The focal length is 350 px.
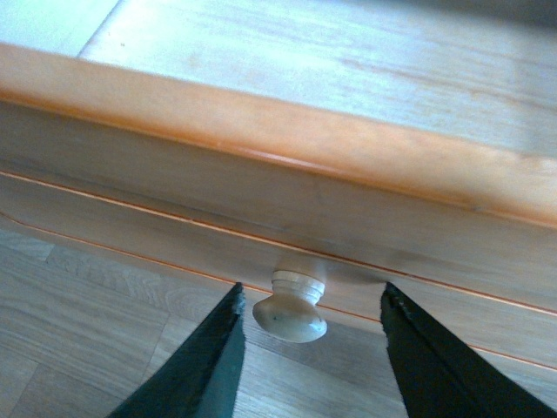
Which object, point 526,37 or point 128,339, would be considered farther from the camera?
point 128,339

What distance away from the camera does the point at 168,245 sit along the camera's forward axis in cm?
12.5

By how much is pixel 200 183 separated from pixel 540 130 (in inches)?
8.02

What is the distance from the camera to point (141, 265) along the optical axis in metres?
0.177

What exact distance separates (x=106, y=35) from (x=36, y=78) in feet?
0.605

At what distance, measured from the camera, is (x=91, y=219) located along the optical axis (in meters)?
0.120

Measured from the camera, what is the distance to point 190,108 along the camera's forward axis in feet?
0.202

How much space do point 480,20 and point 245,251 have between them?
0.769ft

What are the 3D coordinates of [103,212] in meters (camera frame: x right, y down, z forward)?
(-0.056, 0.000, 0.110)

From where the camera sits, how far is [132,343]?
464 mm

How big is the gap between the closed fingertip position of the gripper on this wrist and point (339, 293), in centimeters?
2.8

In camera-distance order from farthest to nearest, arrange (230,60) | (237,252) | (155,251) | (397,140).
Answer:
(230,60) > (155,251) > (237,252) > (397,140)

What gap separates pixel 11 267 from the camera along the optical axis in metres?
0.513

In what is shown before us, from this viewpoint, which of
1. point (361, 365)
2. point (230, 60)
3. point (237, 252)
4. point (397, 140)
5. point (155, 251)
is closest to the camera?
point (397, 140)

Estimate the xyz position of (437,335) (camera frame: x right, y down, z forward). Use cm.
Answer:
(3.4, 2.6, 7.4)

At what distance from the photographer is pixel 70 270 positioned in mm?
508

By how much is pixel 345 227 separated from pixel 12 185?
0.107 metres

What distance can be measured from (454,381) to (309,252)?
43 millimetres

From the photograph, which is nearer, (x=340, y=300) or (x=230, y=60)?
(x=340, y=300)

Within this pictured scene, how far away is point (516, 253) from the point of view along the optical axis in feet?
0.213

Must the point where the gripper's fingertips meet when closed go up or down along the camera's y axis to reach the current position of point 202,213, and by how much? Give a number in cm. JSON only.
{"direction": "up", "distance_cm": 2.2}

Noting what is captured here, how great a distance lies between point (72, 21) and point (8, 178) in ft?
0.446

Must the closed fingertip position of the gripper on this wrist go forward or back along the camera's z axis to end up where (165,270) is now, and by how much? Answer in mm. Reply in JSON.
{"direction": "forward", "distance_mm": 71}

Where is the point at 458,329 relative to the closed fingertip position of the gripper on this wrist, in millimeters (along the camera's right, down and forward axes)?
(56, 19, 22)

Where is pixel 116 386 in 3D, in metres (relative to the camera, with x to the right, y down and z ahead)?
(-0.210, 0.223, 0.443)

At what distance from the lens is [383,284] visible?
0.331ft

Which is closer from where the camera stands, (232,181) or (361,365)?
(232,181)
